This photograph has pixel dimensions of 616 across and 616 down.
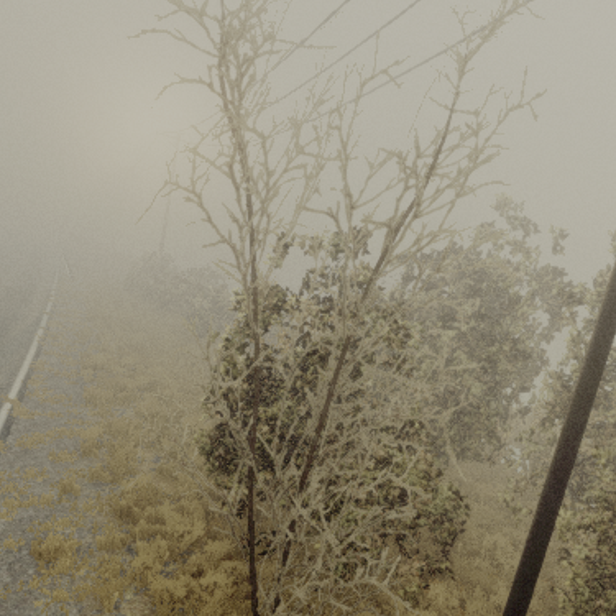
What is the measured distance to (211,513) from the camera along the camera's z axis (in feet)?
35.5

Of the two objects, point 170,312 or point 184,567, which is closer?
point 184,567

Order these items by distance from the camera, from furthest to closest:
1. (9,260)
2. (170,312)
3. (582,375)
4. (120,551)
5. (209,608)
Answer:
(9,260) > (170,312) > (120,551) > (209,608) > (582,375)

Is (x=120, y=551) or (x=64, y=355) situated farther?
(x=64, y=355)

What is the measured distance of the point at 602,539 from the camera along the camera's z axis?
259 inches

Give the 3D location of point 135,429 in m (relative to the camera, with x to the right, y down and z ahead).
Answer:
(-4.52, 3.39, 14.85)

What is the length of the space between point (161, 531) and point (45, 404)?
7.90 m

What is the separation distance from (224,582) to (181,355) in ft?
55.7

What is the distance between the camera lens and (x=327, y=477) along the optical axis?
6741 mm

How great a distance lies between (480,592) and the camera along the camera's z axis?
8.57 meters

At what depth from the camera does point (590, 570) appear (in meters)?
7.23

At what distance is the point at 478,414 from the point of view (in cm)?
1198

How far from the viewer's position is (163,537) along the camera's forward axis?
9.83 meters

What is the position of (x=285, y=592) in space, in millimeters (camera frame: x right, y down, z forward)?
(-347, 4699, 8366)

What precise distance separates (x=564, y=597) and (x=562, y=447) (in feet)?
11.5

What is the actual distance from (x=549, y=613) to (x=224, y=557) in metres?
6.09

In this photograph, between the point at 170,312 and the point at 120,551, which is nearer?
the point at 120,551

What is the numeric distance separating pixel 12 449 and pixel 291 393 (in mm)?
7326

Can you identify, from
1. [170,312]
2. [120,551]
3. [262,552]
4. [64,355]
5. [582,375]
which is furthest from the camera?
[170,312]

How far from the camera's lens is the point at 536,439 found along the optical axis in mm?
14648

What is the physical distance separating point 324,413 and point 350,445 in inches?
130

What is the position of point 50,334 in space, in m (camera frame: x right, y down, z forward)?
(-10.81, 1.35, 24.69)

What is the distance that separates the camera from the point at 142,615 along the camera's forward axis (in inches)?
306
